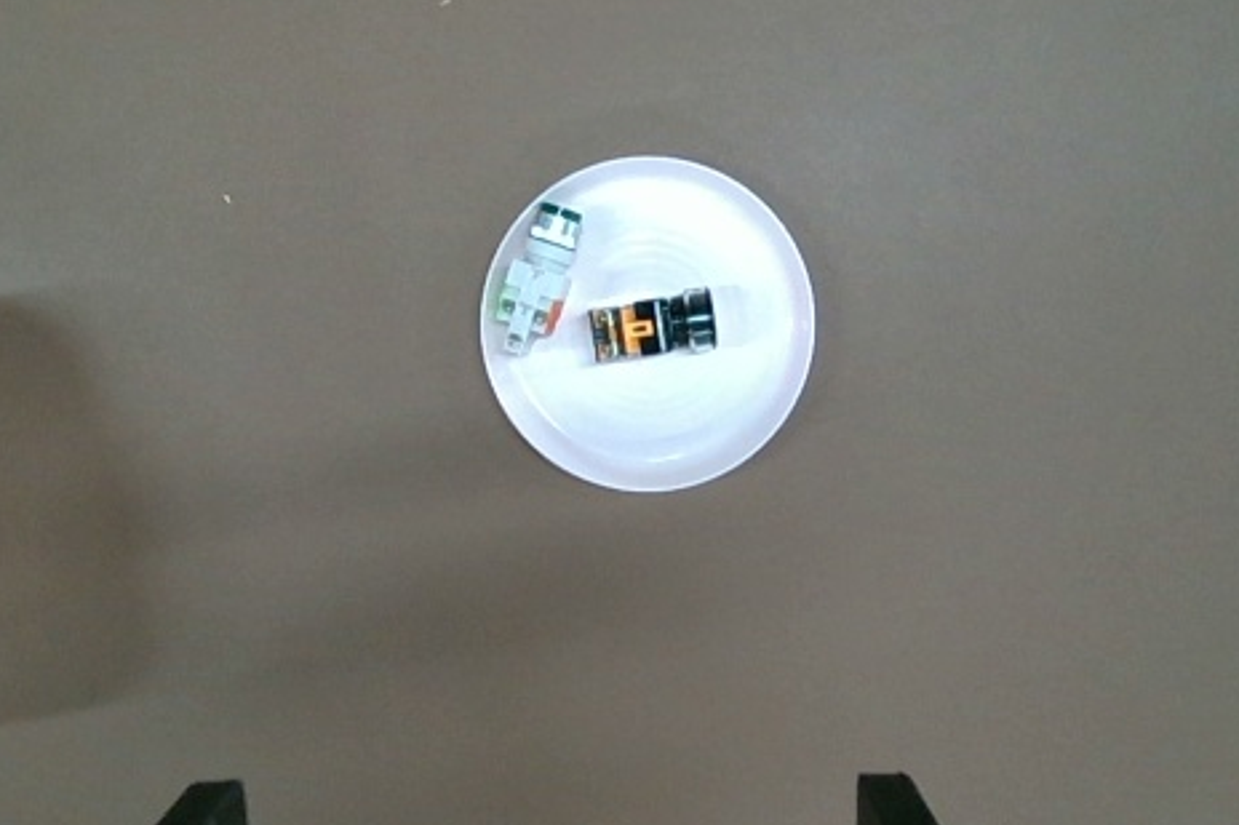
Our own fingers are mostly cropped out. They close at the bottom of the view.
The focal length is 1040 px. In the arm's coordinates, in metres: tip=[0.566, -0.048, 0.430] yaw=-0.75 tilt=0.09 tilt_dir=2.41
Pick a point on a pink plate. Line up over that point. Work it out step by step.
Pink plate: at (655, 444)
Going straight down, the gripper lands at: (660, 435)
Gap right in the image ≈ -0.003 m
Gap up in the image ≈ -0.006 m
Image right, in the arm's axes = (cos(yaw), sin(yaw)) = (cos(-0.75), sin(-0.75)) = (0.732, -0.682)
Image up, in the arm's axes = (-sin(yaw), cos(yaw)) = (0.682, 0.732)
Move = gap right × image right + gap up × image up = -0.003 × (0.732, -0.682) + (-0.006) × (0.682, 0.732) = (-0.006, -0.002) m
New position = tip + move = (0.566, -0.048) + (-0.006, -0.002) = (0.560, -0.050) m
Length of the move = √((-0.006)² + (-0.002)²) = 0.006 m
Already lined up (within 0.02 m)? 0.006 < 0.02, so yes
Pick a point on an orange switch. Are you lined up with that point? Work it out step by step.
Orange switch: at (655, 327)
Going straight down, the gripper lands at: (660, 435)
Gap right in the image ≈ -0.001 m
Gap up in the image ≈ 0.063 m
Image right, in the arm's axes = (cos(yaw), sin(yaw)) = (cos(-0.75), sin(-0.75)) = (0.732, -0.682)
Image up, in the arm's axes = (-sin(yaw), cos(yaw)) = (0.682, 0.732)
Move = gap right × image right + gap up × image up = -0.001 × (0.732, -0.682) + 0.063 × (0.682, 0.732) = (0.042, 0.047) m
New position = tip + move = (0.566, -0.048) + (0.042, 0.047) = (0.608, -0.001) m
Length of the move = √(0.042² + 0.047²) = 0.063 m
Lined up (within 0.02 m)? 0.063 ≥ 0.02, so no
